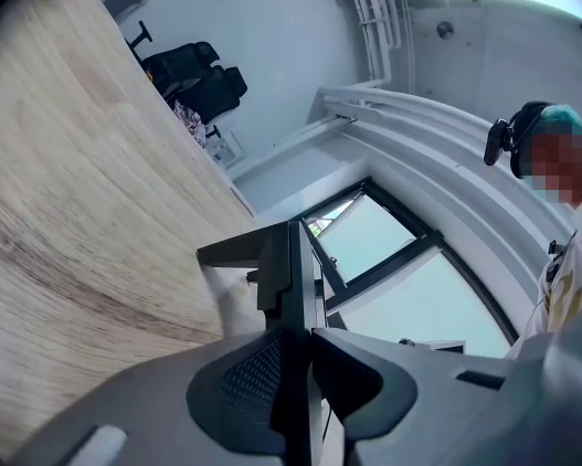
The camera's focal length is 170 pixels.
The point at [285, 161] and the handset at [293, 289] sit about 2.157 metres from each other.
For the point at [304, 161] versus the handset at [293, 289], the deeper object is the point at [304, 161].
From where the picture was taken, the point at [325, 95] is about 1.926 metres away.
